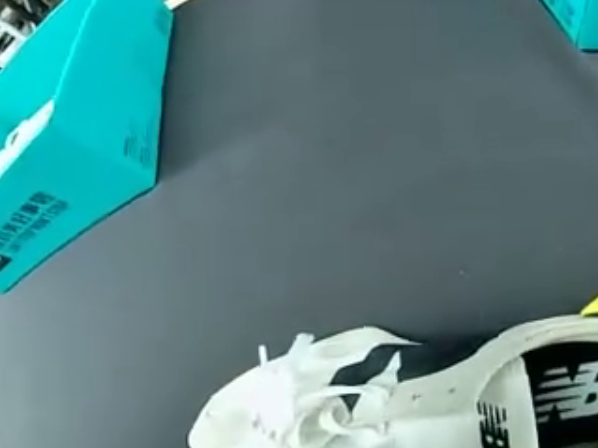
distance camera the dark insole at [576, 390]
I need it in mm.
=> 155 mm.
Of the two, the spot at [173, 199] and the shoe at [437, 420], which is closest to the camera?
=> The shoe at [437, 420].
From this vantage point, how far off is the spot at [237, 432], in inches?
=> 7.7 in.
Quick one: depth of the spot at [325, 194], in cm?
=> 29.4 cm.
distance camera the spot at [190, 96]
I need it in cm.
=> 40.0 cm.
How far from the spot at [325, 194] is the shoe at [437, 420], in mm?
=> 193 mm.
